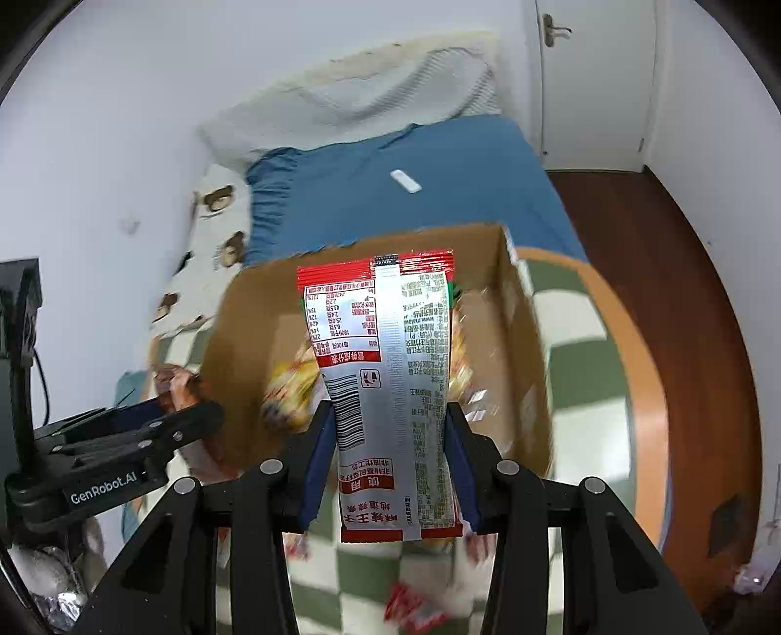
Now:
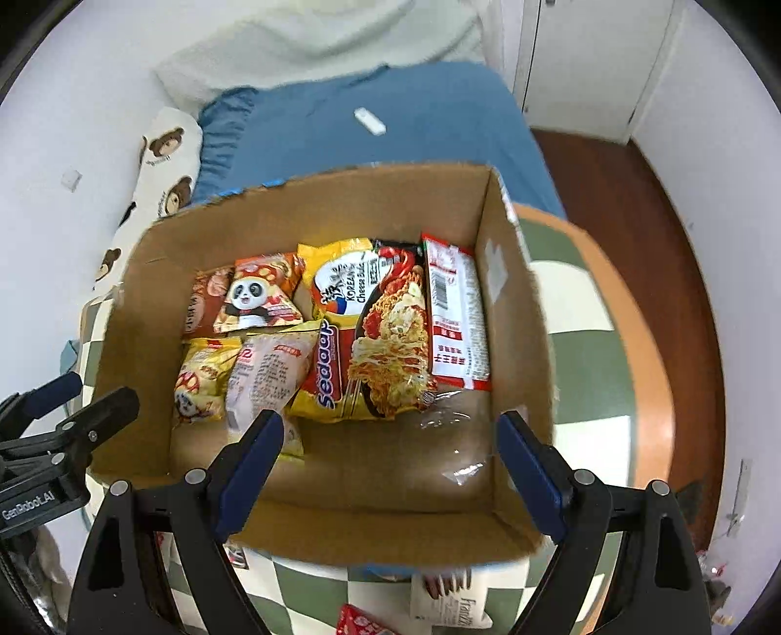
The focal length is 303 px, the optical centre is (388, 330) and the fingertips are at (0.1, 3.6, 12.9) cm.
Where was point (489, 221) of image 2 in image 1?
[503, 262]
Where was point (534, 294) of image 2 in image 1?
[533, 318]
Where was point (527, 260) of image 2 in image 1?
[529, 292]
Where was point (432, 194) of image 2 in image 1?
[460, 246]
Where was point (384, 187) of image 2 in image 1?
[424, 245]
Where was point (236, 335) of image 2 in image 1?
[315, 361]
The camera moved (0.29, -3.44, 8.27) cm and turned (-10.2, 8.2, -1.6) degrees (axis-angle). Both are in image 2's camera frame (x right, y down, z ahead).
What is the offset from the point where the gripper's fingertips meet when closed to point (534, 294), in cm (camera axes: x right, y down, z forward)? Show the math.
Same point in image 1: (533, 318)
Lens distortion: small
With the camera's turn undone = (533, 318) rotated by (10.2, -8.2, 1.6) degrees = (486, 269)
Shift in x = 486 - 534 = -48 px
Pixels from centre = 486 - 388 = 98 px
Depth = (focal length * move right - pixels from centre * move ahead) / shift = (303 * 0.29 - 98 * 8.27) / (-48) = (87.87 - 810.46) / (-48) = -722.59 / (-48) = 15.1 cm
Right of the camera ≈ 8.0 cm
Down from the camera ≈ -1.9 cm
From the fingertips = (right, down, depth) - fingertips = (8.0, -1.9, 15.1) - (0.1, 3.6, 12.9) = (7.9, -5.5, 2.2) cm
Would the fingertips close on that exact spot? no
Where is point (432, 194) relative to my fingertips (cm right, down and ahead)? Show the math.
Same point in image 1: (460, 246)
Lens distortion: too large to triangulate
Depth by eye ≈ 21.9 cm
Right of the camera ≈ 3.4 cm
Down from the camera ≈ -10.6 cm
From the fingertips = (right, down, depth) - fingertips = (3.4, -10.6, 21.9) - (0.1, 3.6, 12.9) = (3.3, -14.2, 9.0) cm
Would the fingertips close on that exact spot? no
